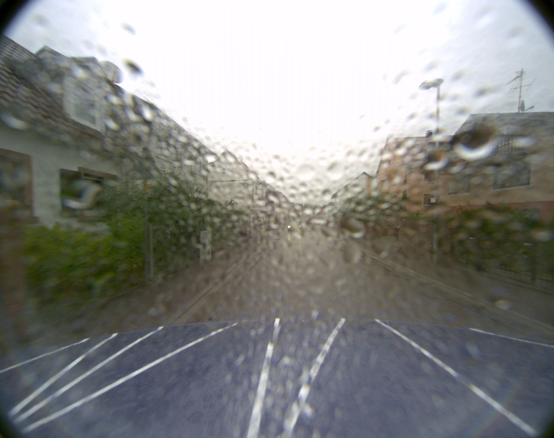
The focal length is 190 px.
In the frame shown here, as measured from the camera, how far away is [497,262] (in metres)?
6.75

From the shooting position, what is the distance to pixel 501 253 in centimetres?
684

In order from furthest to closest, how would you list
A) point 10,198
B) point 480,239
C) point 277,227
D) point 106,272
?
point 277,227 → point 480,239 → point 10,198 → point 106,272

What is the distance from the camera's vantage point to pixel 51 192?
4.84 meters

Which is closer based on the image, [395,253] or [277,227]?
[395,253]

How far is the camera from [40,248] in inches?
131

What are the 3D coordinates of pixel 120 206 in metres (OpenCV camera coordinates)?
(-4.39, -0.42, 5.40)

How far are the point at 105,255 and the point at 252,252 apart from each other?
612 cm

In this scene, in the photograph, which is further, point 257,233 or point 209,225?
point 257,233

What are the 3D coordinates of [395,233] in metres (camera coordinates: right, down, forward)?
(8.20, 0.84, 13.63)

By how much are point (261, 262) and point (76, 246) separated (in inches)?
212

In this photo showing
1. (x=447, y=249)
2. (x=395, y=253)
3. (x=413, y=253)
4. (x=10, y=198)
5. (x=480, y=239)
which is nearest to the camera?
(x=10, y=198)

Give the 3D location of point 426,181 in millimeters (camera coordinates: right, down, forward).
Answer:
(17714, -4663, 23168)

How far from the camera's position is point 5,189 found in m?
3.97

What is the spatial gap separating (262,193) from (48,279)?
27006 millimetres

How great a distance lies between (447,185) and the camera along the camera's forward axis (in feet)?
54.2

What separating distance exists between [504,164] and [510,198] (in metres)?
2.13

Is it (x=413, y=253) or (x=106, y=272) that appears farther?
(x=413, y=253)

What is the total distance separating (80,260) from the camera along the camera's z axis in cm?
336

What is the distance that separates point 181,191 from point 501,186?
62.9ft

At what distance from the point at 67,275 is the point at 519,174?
19.7 metres

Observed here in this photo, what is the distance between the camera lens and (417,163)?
892 inches

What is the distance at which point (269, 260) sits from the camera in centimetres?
803
